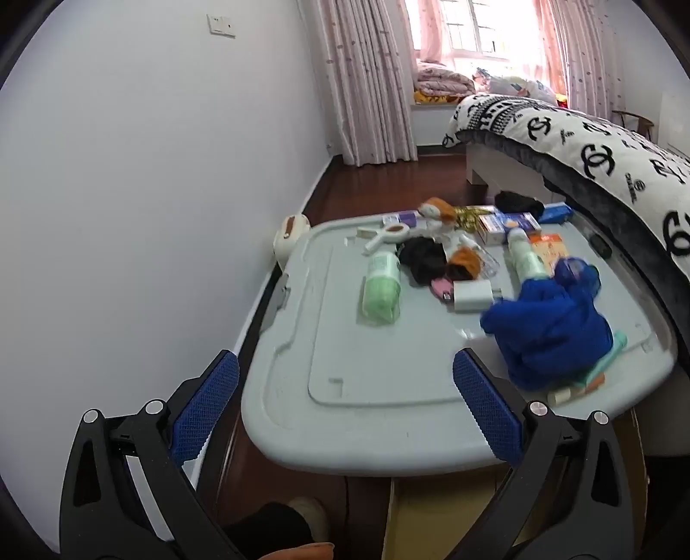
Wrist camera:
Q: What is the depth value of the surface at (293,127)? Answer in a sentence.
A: From the lens, the surface at (293,127) is about 1.19 m away.
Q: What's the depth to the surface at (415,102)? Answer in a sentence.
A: From the viewpoint of this photo, the surface at (415,102) is 1.67 m away.
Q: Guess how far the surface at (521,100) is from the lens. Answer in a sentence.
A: The surface at (521,100) appears at a camera distance of 0.73 m.
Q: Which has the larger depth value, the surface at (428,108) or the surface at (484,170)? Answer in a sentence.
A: Comparing the surface at (428,108) with the surface at (484,170), the object at greater depth is the surface at (428,108).
